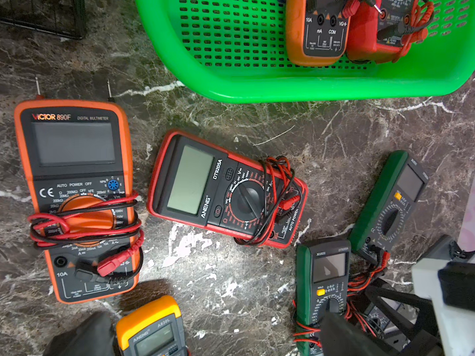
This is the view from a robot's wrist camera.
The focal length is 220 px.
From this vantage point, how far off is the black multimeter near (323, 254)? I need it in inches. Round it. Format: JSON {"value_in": 13}
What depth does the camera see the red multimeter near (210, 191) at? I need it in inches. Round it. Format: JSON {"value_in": 9}
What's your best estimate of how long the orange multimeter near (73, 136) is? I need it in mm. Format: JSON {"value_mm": 167}
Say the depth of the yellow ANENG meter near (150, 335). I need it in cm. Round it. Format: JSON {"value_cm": 24}
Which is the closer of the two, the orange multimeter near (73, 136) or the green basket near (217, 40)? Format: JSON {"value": "orange multimeter"}
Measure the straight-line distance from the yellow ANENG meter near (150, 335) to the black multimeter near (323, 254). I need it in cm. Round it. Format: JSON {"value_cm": 25}
